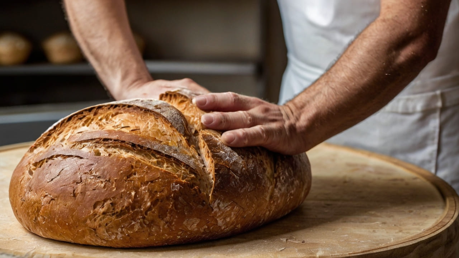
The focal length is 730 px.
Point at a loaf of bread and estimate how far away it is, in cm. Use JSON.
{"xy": [149, 177], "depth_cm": 90.4}
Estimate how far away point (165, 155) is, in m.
0.929
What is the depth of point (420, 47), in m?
1.026
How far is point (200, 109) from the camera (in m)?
1.015
